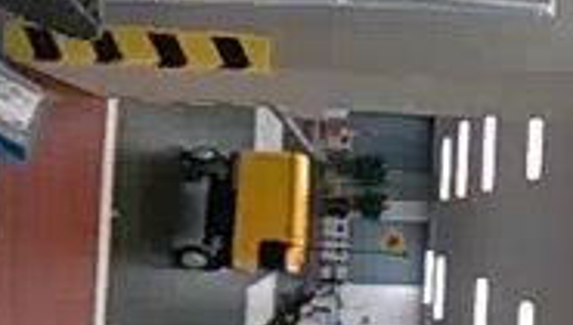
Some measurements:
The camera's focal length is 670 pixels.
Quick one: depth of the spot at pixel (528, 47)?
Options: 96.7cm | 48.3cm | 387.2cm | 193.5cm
193.5cm
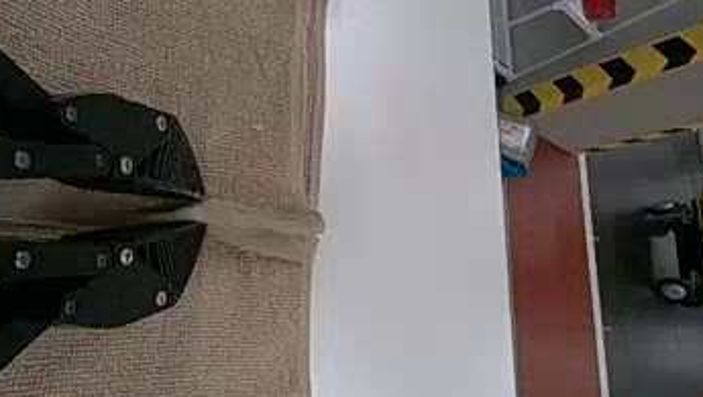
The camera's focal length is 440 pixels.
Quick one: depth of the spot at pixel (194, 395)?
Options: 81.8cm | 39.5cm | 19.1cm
19.1cm
